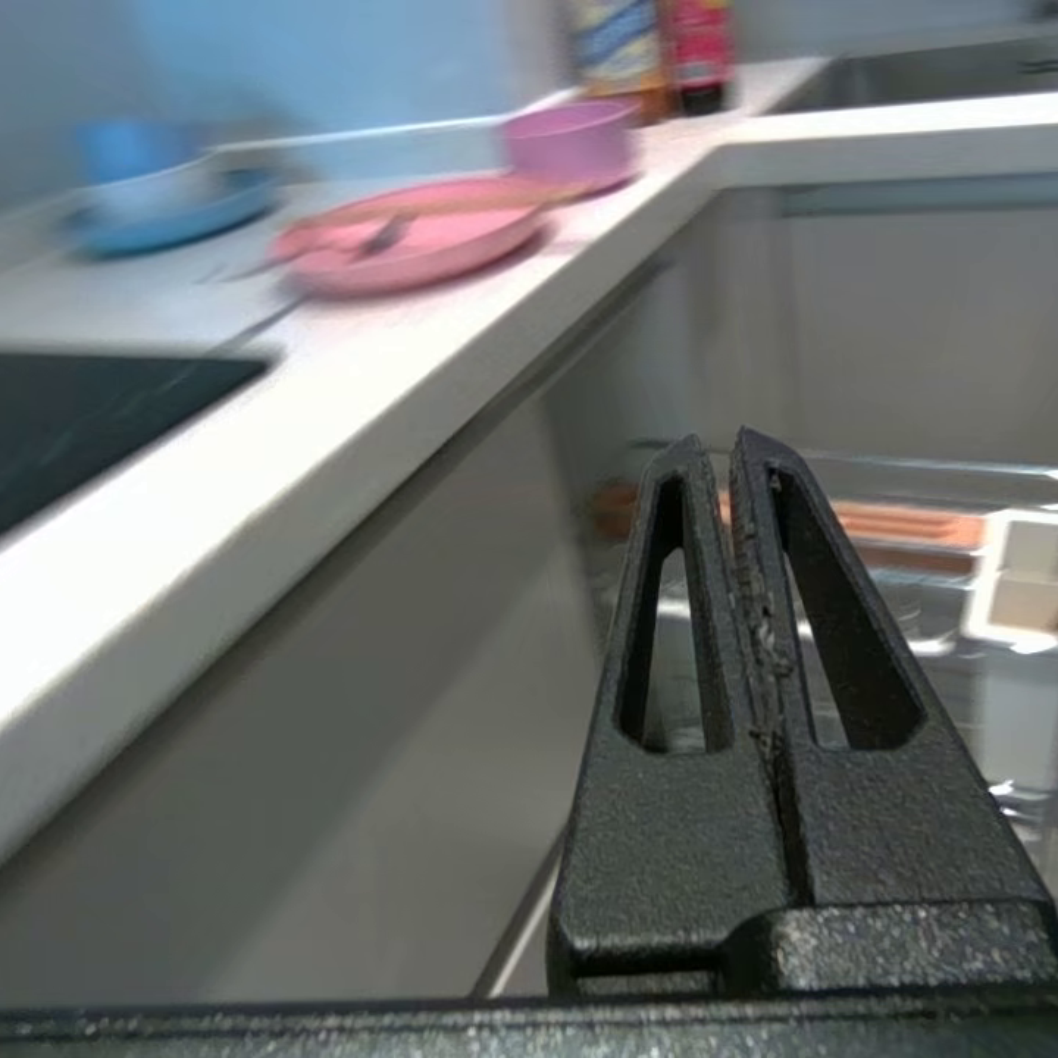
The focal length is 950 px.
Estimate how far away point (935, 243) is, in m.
0.829
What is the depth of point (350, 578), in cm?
48.1
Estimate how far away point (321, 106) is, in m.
0.941
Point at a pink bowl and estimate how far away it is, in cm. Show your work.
Pixel: (565, 141)
Endpoints: (506, 146), (634, 146)
Apparent size = 634 − 506 = 128 px
True size ≈ 9.9 cm
Depth = focal length × true size / apparent size = 950 × 9.9 / 128 = 73.5 cm
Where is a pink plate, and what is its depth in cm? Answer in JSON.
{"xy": [500, 232], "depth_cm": 61.2}
